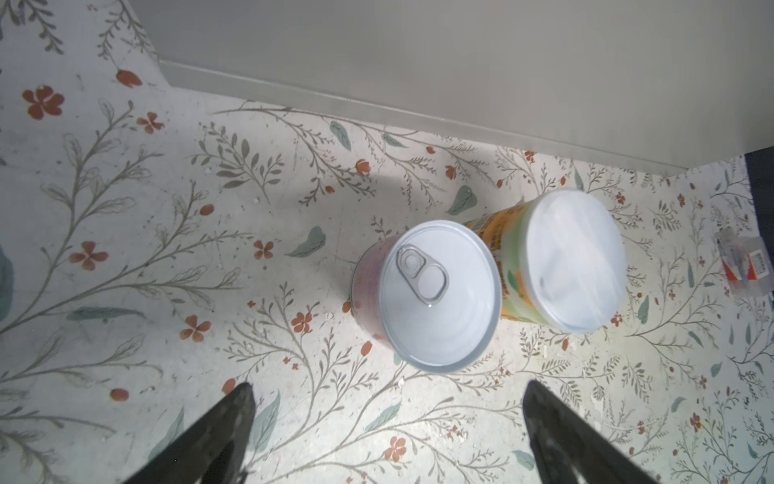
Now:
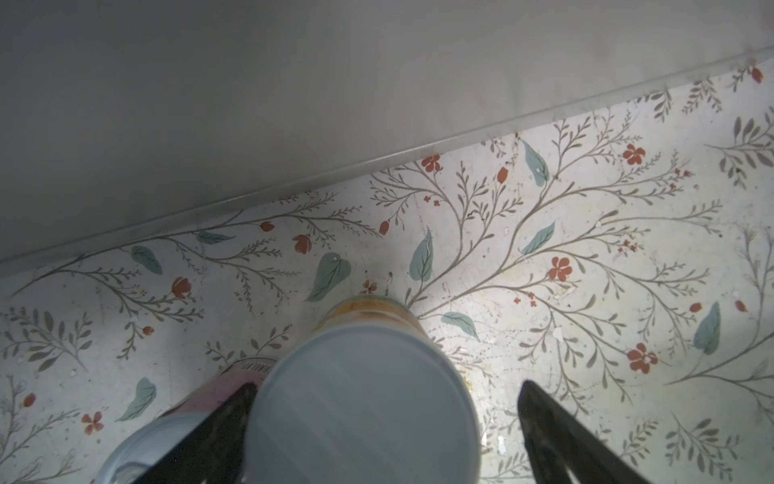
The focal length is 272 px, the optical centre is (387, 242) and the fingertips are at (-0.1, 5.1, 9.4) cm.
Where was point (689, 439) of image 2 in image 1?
[632, 373]
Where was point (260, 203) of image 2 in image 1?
[429, 132]
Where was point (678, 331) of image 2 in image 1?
[631, 306]
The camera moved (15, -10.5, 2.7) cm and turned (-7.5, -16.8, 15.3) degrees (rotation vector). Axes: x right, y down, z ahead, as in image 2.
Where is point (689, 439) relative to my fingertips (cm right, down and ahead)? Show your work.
Match in image 1: (632, 373)
Lens distortion: small
With the camera's turn undone = (632, 373) rotated by (7.5, 16.8, -15.3) degrees = (853, 272)
Parallax in y = 272 - 439 = -167 px
Pixels from centre = 272 - 242 = 30 px
Depth = (focal length * move down - pixels from centre * move ahead) / parallax = (272 * (-10.5) - 30 * 2.7) / (-167) = (-2856 - 81) / (-167) = -2937 / (-167) = 17.6 cm
Right of the camera: about 19.6 cm
Down from the camera: about 12.0 cm
From the fingertips = (right, down, depth) - fingertips = (19.6, 12.0, 17.6) - (-0.1, 5.1, 9.4) = (19.7, 6.9, 8.2) cm
Would closing now pinch that exact spot? no
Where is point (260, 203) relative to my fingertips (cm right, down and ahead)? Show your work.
Match in image 1: (429, 132)
Lens distortion: small
With the camera's turn undone = (429, 132) rotated by (7.5, 16.8, -15.3) degrees = (480, 57)
Parallax in x = 480 - 260 = 220 px
Pixels from centre = 480 - 387 = 93 px
Depth = (focal length * move right - pixels from centre * move ahead) / parallax = (272 * 15 - 93 * 2.7) / 220 = (4080 - 251.1) / 220 = 3828.9 / 220 = 17.4 cm
Right of the camera: about -8.1 cm
Down from the camera: about -2.3 cm
From the fingertips = (right, down, depth) - fingertips = (-8.1, -2.3, 17.4) - (-0.1, 5.1, 9.4) = (-8.0, -7.4, 8.0) cm
Would closing now pinch that exact spot? no
